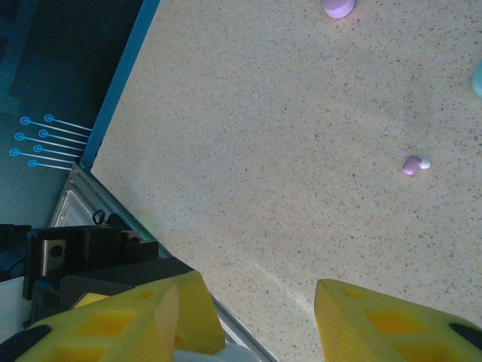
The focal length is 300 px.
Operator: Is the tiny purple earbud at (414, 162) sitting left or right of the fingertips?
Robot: right
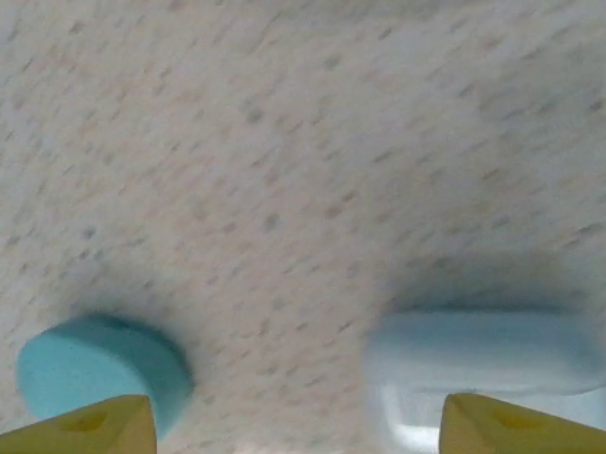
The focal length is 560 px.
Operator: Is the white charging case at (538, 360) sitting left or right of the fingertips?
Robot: right
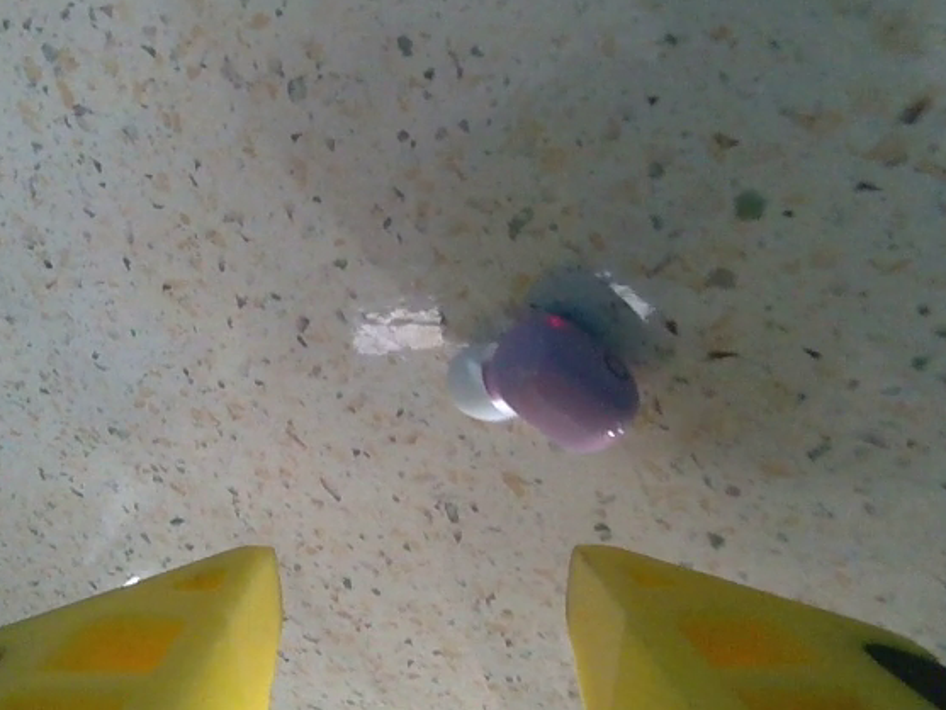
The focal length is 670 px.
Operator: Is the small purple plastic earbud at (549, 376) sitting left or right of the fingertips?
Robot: right
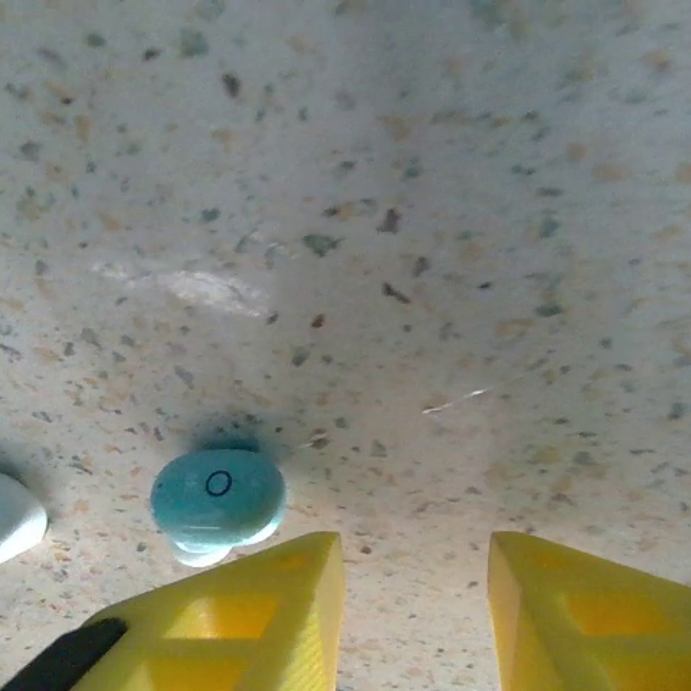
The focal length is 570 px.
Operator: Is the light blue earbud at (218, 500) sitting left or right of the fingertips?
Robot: left
